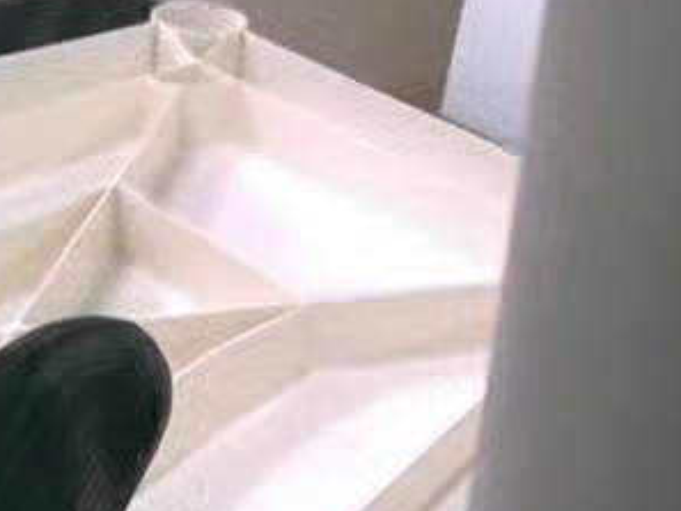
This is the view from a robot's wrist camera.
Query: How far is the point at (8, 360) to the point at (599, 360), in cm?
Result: 5.1 centimeters
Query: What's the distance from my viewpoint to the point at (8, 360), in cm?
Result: 8.2 centimeters
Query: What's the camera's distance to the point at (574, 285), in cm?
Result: 6.1 centimeters
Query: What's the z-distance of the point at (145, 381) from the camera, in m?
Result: 0.092 meters
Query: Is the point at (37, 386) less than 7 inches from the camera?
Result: yes
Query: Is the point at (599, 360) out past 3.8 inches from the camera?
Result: no
